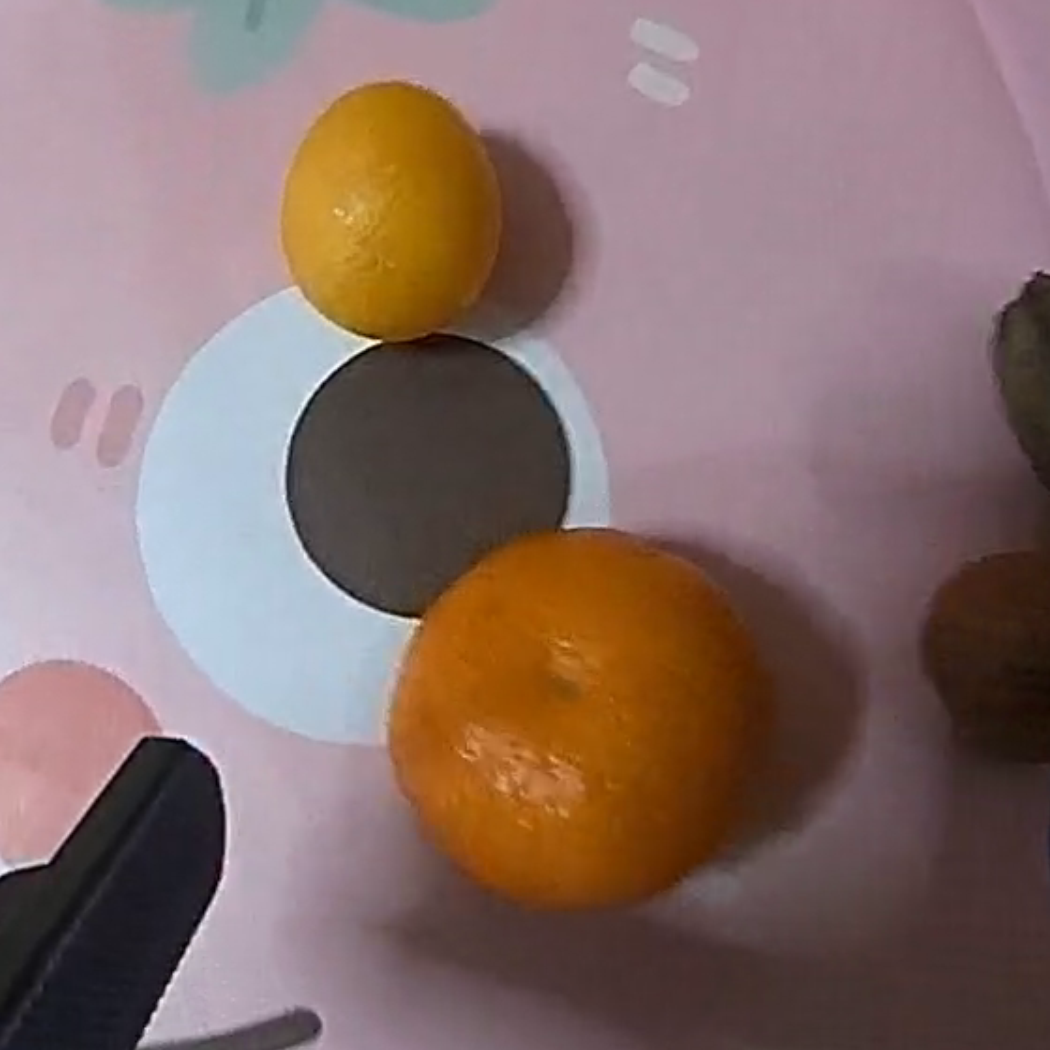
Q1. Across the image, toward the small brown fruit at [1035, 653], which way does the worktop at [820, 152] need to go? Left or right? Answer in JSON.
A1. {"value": "right"}

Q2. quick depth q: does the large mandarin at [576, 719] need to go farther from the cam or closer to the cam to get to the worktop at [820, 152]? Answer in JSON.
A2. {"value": "farther"}

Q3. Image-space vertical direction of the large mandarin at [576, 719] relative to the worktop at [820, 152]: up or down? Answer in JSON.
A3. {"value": "down"}

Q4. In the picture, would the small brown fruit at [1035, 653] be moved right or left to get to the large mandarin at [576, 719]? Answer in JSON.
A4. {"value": "left"}

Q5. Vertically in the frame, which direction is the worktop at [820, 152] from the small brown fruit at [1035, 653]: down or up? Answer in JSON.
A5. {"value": "up"}

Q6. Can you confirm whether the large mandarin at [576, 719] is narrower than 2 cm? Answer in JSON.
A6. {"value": false}

